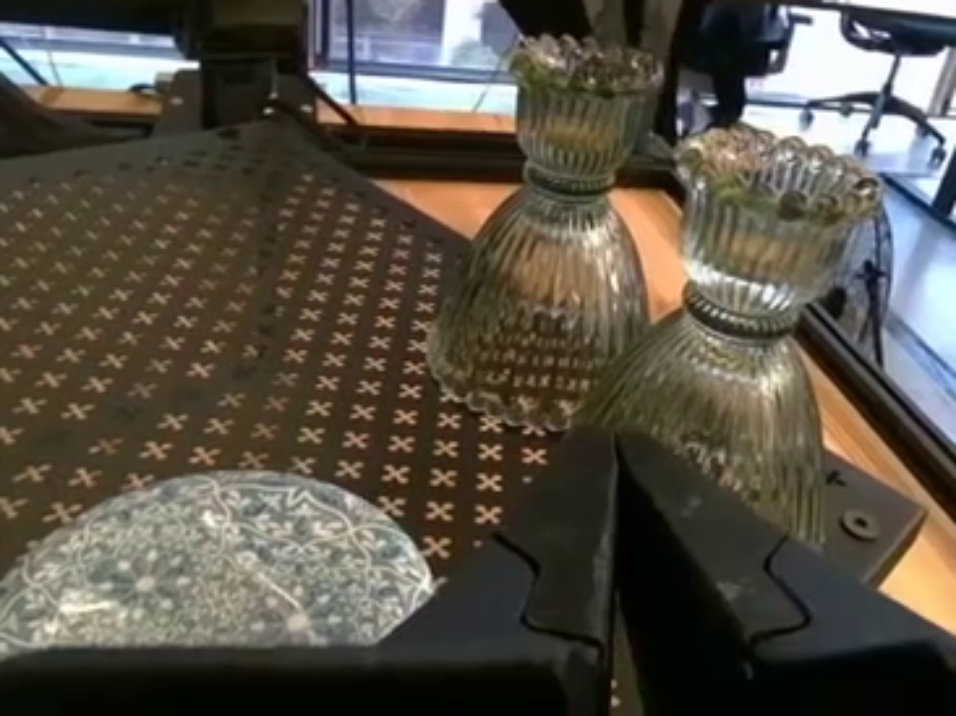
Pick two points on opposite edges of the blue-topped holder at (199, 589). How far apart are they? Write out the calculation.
True size ≈ 5.8 cm
Opposite edges: (0, 582), (416, 547)
Size in the image = √((416 − 0)² + (582 − 547)²) = 417 px
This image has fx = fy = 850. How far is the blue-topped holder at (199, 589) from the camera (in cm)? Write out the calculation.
Depth = focal length × true size / size in the image = 850 × 5.8 / 417 = 11.8 cm
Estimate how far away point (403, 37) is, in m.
3.31
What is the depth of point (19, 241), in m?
0.26
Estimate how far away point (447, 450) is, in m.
0.21
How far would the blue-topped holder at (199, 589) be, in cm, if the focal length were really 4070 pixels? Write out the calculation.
Depth = focal length × true size / size in the image = 4070 × 5.8 / 417 = 56.6 cm
